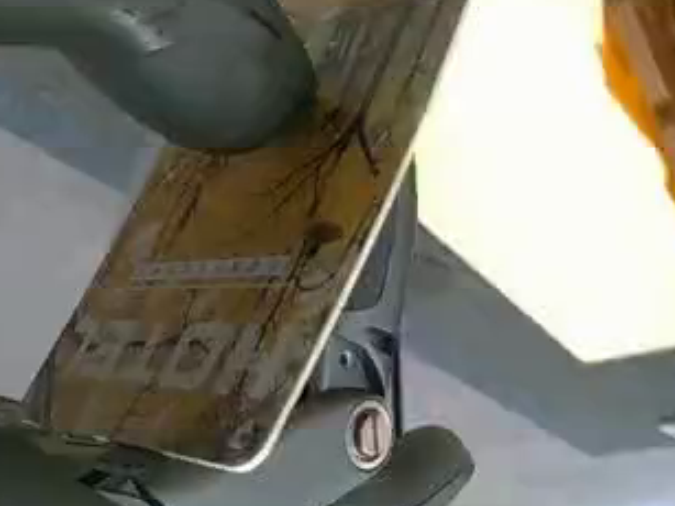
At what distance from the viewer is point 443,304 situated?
253.9 centimetres

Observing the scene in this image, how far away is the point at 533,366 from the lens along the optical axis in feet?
9.75

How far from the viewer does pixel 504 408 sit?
3299mm

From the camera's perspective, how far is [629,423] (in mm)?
3478

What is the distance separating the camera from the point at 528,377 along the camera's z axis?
304.8cm

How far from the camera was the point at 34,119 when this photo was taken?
1.72 m

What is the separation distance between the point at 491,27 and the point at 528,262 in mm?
200

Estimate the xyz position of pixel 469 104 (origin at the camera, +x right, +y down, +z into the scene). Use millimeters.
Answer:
(50, -58, 373)

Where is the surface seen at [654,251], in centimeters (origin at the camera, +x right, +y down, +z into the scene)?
(16.2, -0.1, 50.3)

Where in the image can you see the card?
(273, 196)

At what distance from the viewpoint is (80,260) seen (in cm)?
220.4

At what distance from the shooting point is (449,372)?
9.771 feet
